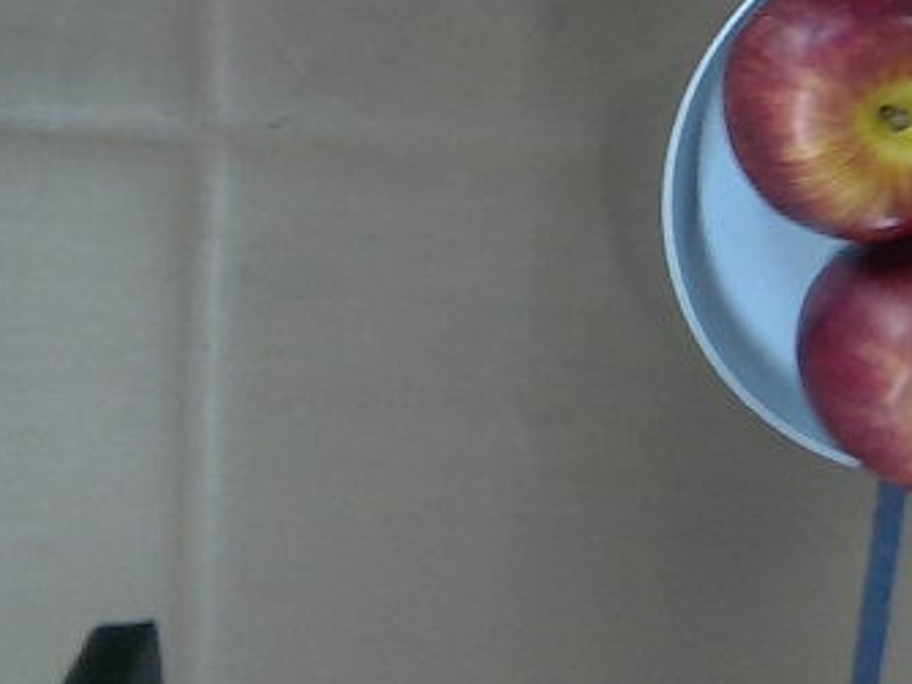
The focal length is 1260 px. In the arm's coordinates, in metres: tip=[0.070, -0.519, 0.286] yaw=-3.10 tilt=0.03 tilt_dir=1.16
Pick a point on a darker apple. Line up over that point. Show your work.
Darker apple: pixel (905, 382)
Where the gripper would land: (499, 268)
Error right in the image ≈ 0.111 m
Error up in the image ≈ -0.022 m
Image right, in the arm's axes = (cos(yaw), sin(yaw)) = (cos(-3.10), sin(-3.10)) = (-0.999, -0.042)
Image up, in the arm's axes = (-sin(yaw), cos(yaw)) = (0.042, -0.999)
Move = error right × image right + error up × image up = 0.111 × (-0.999, -0.042) + (-0.022) × (0.042, -0.999) = (-0.112, 0.017) m
Goal = tip + move = (0.070, -0.519) + (-0.112, 0.017) = (-0.042, -0.502) m
Distance to move = √((-0.112)² + 0.017²) = 0.113 m
Lined up already (within 0.02 m)? 0.113 ≥ 0.02, so no
